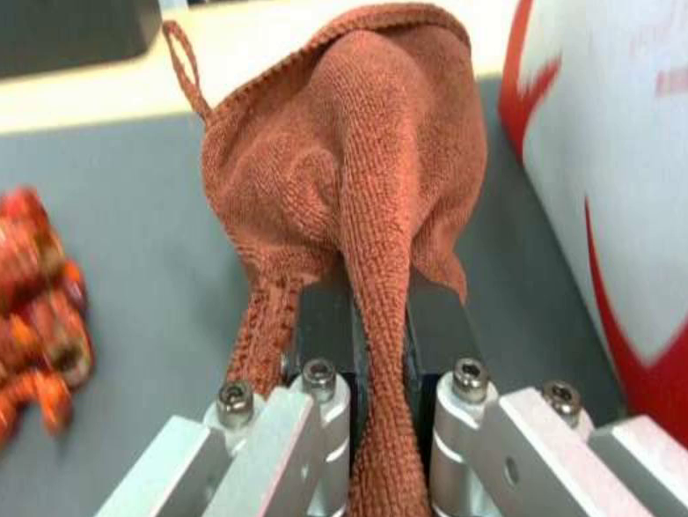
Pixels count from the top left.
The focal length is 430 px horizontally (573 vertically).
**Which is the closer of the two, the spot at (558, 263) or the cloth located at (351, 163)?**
the cloth located at (351, 163)

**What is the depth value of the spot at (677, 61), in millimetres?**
132 millimetres

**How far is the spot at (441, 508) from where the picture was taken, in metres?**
0.092 metres

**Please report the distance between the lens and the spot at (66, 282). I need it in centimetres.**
24.0 centimetres

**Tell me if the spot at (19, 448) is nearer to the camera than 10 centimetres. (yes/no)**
no

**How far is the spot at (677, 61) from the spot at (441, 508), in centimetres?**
12.3 centimetres

